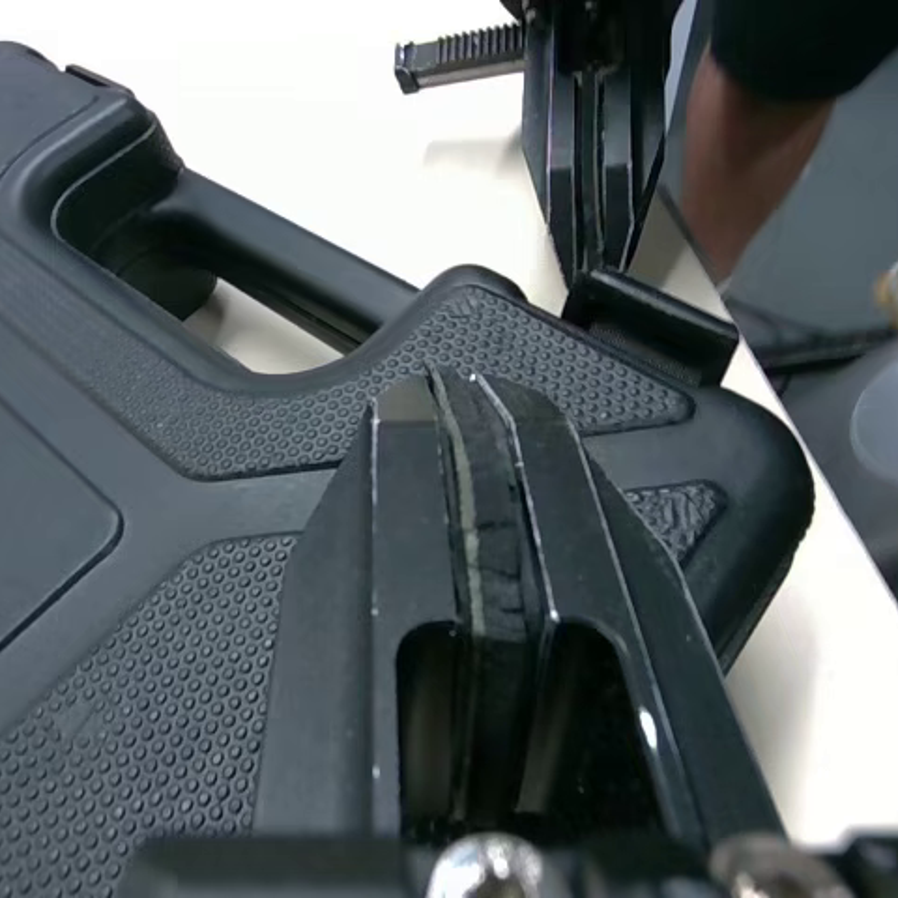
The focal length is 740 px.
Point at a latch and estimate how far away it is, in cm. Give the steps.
Pixel: (651, 318)
Edges: (572, 288), (730, 362)
Apparent size = sqrt((730 - 572)**2 + (362 - 288)**2) = 174 px
True size ~ 3.4 cm
Distance from the camera = focal length * true size / apparent size = 740 * 3.4 / 174 = 14.5 cm
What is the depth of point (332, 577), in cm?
6.4
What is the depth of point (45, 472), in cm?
11.4
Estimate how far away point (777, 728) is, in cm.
13.5
